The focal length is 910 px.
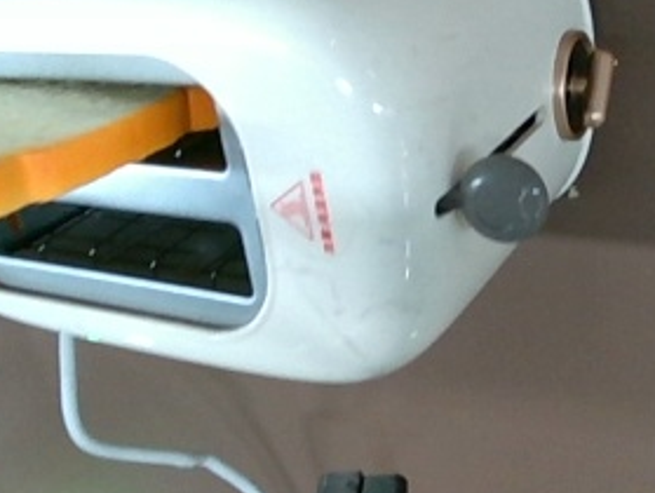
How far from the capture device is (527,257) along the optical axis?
16.18 inches

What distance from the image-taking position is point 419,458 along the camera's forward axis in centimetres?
50.8

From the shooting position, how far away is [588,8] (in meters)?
0.325

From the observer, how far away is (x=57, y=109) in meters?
0.269

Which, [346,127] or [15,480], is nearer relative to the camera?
[346,127]

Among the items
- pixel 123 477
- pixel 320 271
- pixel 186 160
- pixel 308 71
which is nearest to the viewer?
pixel 308 71

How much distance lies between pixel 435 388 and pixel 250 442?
0.154 m

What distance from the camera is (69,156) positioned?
0.246m

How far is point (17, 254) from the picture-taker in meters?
0.347

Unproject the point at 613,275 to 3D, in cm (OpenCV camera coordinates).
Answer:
(12.7, 1.3, 39.1)

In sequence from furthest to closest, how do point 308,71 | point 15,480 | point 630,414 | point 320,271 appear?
point 15,480, point 630,414, point 320,271, point 308,71

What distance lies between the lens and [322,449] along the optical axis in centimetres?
54.9

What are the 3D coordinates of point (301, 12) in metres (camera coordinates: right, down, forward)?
(-0.006, -0.060, 0.231)

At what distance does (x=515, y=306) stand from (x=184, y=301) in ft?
0.609

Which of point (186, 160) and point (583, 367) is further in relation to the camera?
point (583, 367)

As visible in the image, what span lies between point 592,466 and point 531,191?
260 mm

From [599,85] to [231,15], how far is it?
0.141 metres

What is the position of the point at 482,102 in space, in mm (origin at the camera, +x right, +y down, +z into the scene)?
(44, -41, 254)

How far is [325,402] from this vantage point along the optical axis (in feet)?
1.733

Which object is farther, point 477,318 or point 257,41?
point 477,318

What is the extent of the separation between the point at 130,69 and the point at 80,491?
53.0 centimetres

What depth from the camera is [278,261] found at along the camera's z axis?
0.859ft

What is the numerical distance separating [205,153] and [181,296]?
5.0cm
